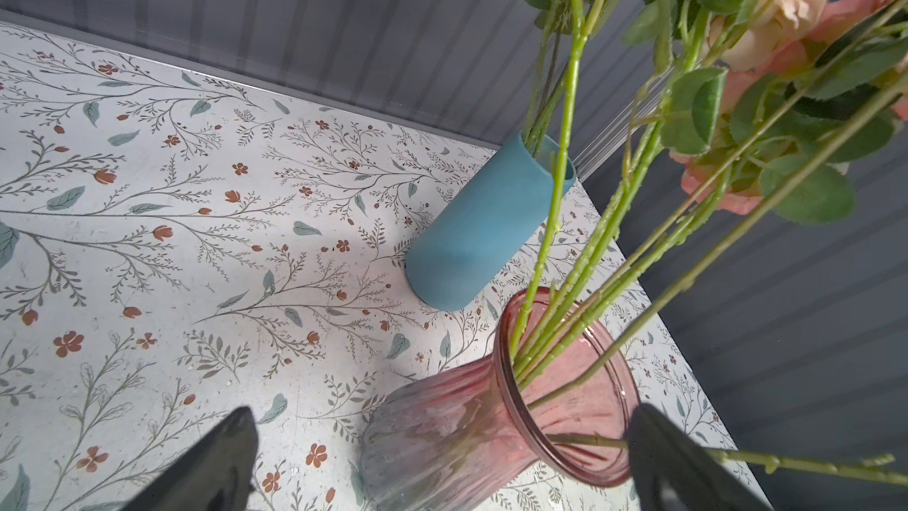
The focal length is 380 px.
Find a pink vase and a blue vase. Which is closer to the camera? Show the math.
Pink vase: at (454, 436), depth: about 24.4 cm
Blue vase: at (499, 208), depth: about 35.9 cm
Comparison: 24.4 < 35.9
Answer: pink vase
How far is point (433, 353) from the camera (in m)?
0.424
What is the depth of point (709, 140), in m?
0.148
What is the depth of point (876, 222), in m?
0.531
